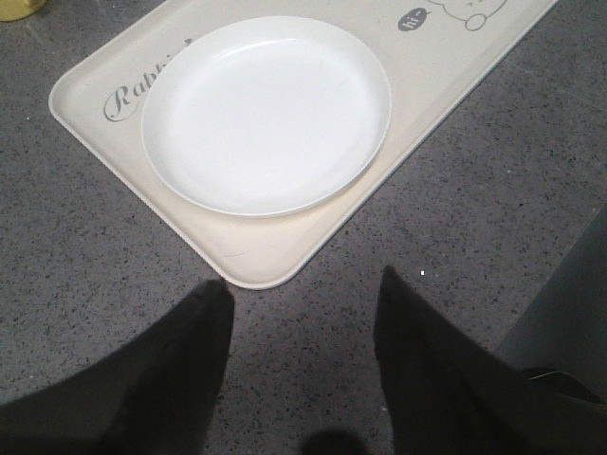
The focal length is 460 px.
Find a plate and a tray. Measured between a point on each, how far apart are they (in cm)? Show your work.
Plate: pixel (266, 116), depth ≈ 35.9 cm
Tray: pixel (437, 46), depth ≈ 37.8 cm
Offset in the image plane ≈ 14.9 cm
Depth offset = 37.8 − 35.9 = 1.9 cm
Total distance = √(offset in the image plane² + depth offset²) = √(14.9² + 1.9²) = 15.0 cm
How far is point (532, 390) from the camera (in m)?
0.072
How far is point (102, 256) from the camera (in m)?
0.318
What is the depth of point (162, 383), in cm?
7.8
